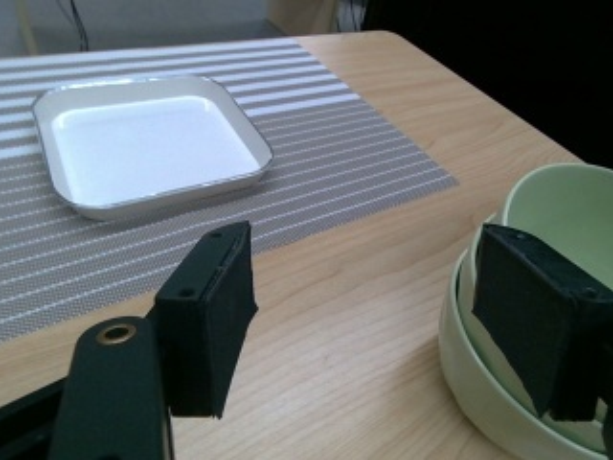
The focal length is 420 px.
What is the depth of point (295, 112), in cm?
40.8
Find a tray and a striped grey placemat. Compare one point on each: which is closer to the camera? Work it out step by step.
Tray: at (152, 142), depth ~ 33.1 cm
Striped grey placemat: at (25, 263), depth ~ 23.9 cm
Depths: 23.9 < 33.1
Closer to the camera: striped grey placemat
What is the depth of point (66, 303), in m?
0.227
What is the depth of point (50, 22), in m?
1.657
